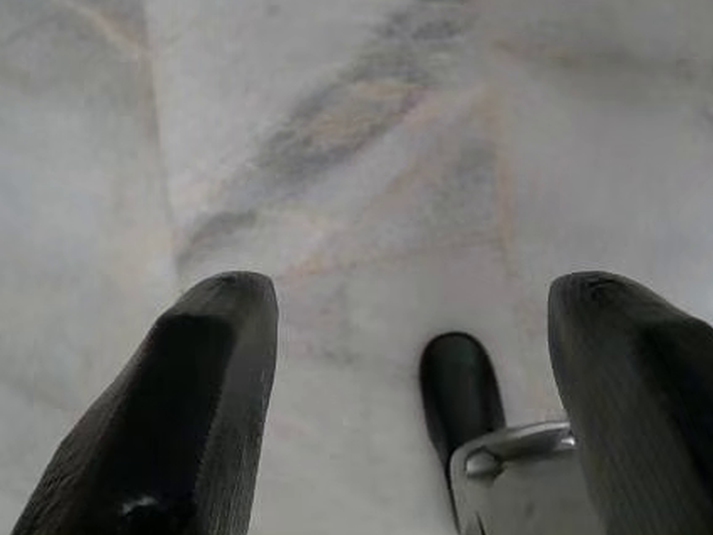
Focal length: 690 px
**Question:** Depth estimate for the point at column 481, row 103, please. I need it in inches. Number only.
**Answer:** 25.4

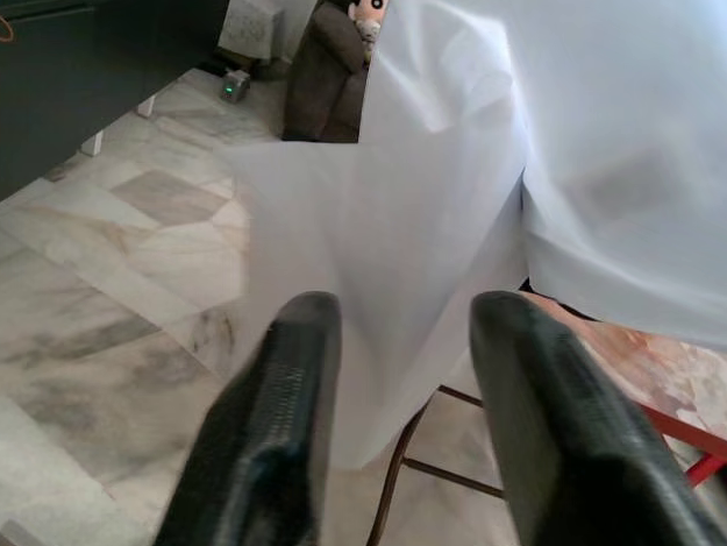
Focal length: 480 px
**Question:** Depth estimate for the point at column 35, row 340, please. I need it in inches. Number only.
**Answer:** 36.0

